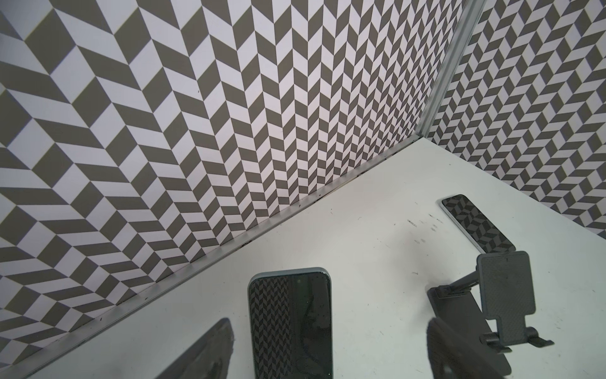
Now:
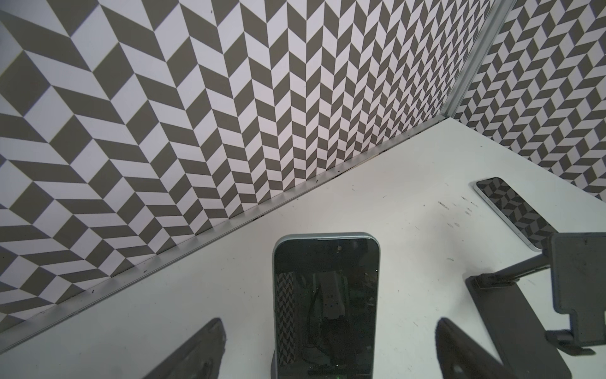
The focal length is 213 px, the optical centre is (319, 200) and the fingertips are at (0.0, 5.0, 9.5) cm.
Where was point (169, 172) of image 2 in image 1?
[167, 214]
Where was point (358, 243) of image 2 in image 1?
[316, 274]
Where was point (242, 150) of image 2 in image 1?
[229, 189]
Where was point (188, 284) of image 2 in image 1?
[185, 308]
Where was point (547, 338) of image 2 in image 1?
[480, 339]
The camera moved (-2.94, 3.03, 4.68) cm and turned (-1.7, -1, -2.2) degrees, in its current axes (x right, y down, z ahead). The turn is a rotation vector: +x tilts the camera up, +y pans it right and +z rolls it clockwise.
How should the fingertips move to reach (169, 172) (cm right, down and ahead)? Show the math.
Match in image 1: (167, 214)
Lens distortion: small, but non-square pixels can throw off triangulation
Depth ≈ 23.6 cm
Right of the camera = (x - centre x) * depth / focal length = (169 - 319) * 23.6 / 213 = -16.6 cm
Down from the camera = (y - centre y) * depth / focal length = (172 - 200) * 23.6 / 213 = -3.1 cm
From the fingertips = (right, down, depth) - fingertips = (-16.6, -3.1, 23.6) - (0.0, 5.0, 9.5) = (-16.6, -8.1, 14.1) cm
If I closed now, would that point be between the fingertips? no
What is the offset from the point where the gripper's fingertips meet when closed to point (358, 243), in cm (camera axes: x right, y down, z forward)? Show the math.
Match in image 1: (316, 274)
Lens distortion: small
Without the rotation = (316, 274) rotated by (1.7, 1, 2.2) degrees = (317, 267)
Parallax in x = 317 - 358 = -41 px
Pixels from centre = 317 - 319 = -2 px
Depth = (focal length * move right - pixels from centre * move ahead) / parallax = (213 * (-2.94) - (-2) * 4.68) / (-41) = (-626.22 - (-9.36)) / (-41) = -616.86 / (-41) = 15.0 cm
Right of the camera ≈ 2.7 cm
Down from the camera ≈ 2.8 cm
From the fingertips = (right, down, depth) - fingertips = (2.7, 2.8, 15.0) - (0.0, 5.0, 9.5) = (2.7, -2.2, 5.5) cm
If I closed now, would that point be between the fingertips? no
